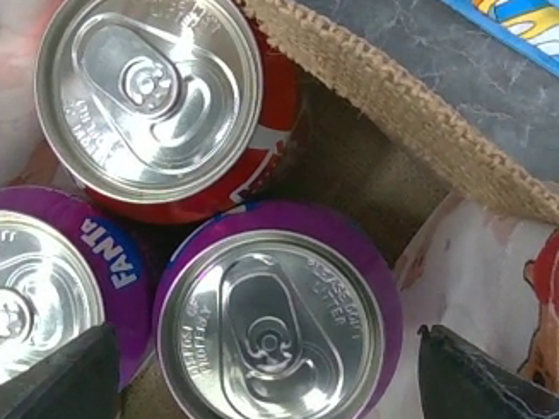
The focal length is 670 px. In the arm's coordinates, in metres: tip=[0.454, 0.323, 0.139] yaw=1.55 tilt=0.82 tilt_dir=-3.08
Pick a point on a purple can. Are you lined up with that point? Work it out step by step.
Purple can: pixel (272, 325)
Where the gripper would land if lowered straight down: (269, 342)
Offset right in the picture: about 0.001 m
Offset up in the picture: about 0.004 m
Picture right, in the arm's axes = (cos(yaw), sin(yaw)) = (cos(1.55), sin(1.55)) = (0.021, 1.000)
Picture up, in the arm's axes = (-sin(yaw), cos(yaw)) = (-1.000, 0.021)
Move = offset right * picture right + offset up * picture up = 0.001 * (0.021, 1.000) + 0.004 * (-1.000, 0.021) = (-0.004, 0.001) m
New position = tip + move = (0.454, 0.323) + (-0.004, 0.001) = (0.450, 0.324) m
Distance to move = sqrt((-0.004)^2 + 0.001^2) = 0.004 m
Lined up (within 0.02 m)? 0.004 < 0.02, so yes
